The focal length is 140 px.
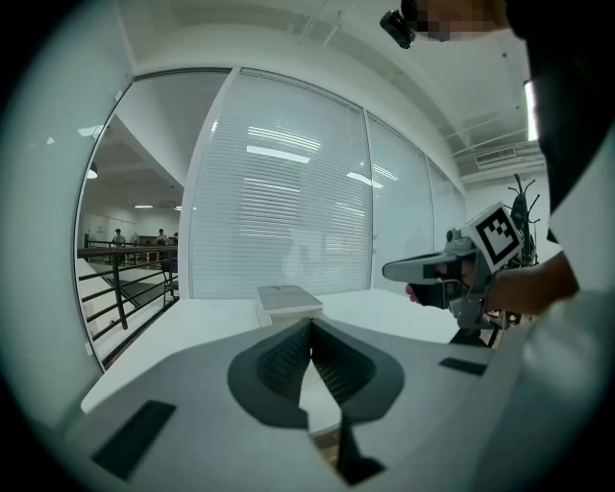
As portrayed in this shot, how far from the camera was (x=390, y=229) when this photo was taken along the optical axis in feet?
3.273

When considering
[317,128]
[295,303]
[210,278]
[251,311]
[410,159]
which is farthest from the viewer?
[410,159]

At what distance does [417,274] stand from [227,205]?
727 mm

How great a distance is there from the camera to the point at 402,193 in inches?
42.27

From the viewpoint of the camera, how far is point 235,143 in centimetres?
61.5

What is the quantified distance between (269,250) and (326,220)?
1.150ft

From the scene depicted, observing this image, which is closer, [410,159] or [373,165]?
[373,165]

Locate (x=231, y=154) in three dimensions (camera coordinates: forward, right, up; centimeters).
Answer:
(61.1, -38.7, 46.7)

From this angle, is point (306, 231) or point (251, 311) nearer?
point (251, 311)

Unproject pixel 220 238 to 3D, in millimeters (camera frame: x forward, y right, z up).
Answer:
(607, -400, 35)

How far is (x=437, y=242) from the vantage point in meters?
1.352

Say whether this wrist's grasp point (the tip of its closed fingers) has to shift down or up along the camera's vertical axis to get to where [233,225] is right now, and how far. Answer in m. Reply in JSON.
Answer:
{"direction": "up", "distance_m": 0.151}

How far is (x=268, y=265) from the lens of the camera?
27.10 inches

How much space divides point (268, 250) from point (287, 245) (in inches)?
3.89

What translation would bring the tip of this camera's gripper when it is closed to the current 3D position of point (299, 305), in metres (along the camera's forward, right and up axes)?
(0.327, -0.034, -0.132)

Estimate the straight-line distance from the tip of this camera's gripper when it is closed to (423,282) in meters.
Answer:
0.144

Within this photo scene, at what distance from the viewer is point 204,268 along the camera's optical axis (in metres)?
0.578

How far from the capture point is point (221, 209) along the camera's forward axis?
60.6 centimetres

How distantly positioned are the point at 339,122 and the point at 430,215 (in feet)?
4.339

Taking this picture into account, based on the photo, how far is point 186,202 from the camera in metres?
0.540

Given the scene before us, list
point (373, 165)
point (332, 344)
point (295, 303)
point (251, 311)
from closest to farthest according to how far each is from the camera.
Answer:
1. point (332, 344)
2. point (295, 303)
3. point (251, 311)
4. point (373, 165)

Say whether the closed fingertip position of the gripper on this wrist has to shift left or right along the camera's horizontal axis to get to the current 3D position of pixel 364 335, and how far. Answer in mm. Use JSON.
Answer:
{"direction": "right", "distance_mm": 27}

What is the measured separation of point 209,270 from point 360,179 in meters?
1.036

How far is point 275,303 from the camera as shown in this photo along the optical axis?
0.438 meters

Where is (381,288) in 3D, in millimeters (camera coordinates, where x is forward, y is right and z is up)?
(967, 541, -310)

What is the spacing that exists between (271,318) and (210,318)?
0.248 m

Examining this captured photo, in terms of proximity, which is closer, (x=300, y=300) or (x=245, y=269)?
(x=300, y=300)
